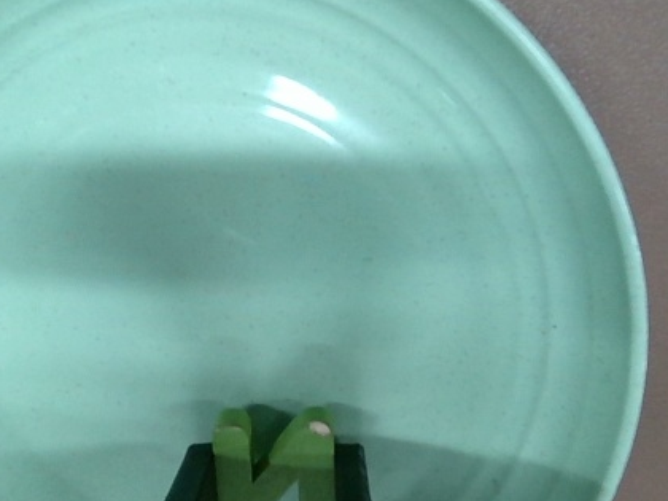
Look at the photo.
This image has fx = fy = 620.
### In the actual world, the mint green plate at (280,156) is how far from point (221,223) in millimeters?
21 mm.

### What distance separates point (503,280) from point (182,188) in millimeters?
78 mm.

### Checking: how far is the mint green plate at (280,156) from my camera right now in millimeters?
141 mm.

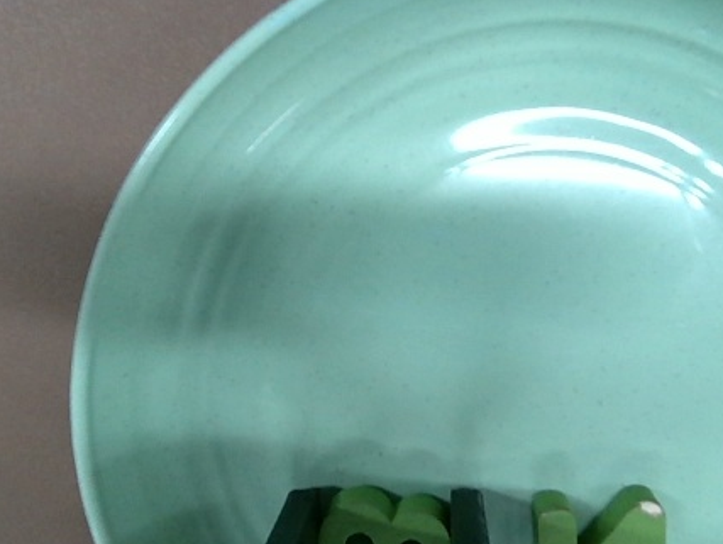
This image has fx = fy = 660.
### In the actual world, the mint green plate at (559,217) is how far from point (485,34) in millimeters?
41 mm.

### What distance separates point (706,44) from point (236,532) in millimeters?
149 mm.

### Checking: how far is point (456,349) from my camera right now in millimeters?
145 mm.

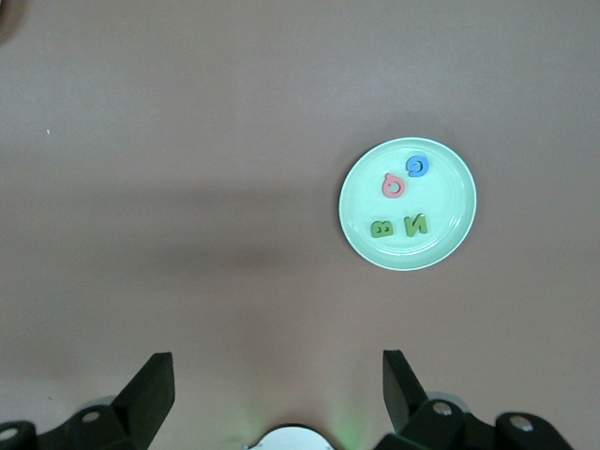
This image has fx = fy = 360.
### In the actual world, the green plate at (452,214) is how far from point (19,58) in millimeters?
673 mm.

### What distance separates point (406,367) from point (5,162) in millimeters?
677 mm.

### Checking: how far is the green plate at (452,214) from my camera right now in millimeters?
542 mm.

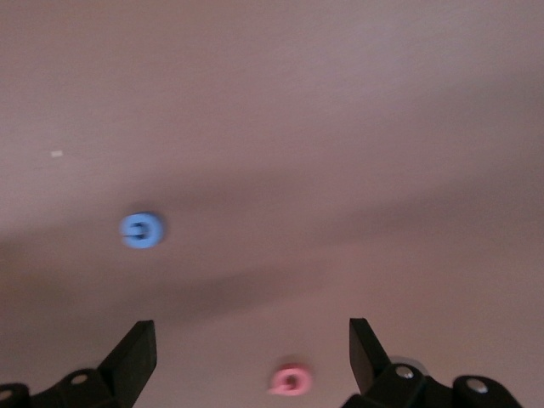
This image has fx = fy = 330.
### In the actual world, point (82,240) is how far from the blue letter at (142,229) in millimeters?
56 mm.

### What distance separates point (345,59) from the pink letter at (291,380) in millimeters?
296 mm.

### Checking: how far is the blue letter at (142,229) from my camera right now in millimeters?
281 mm.

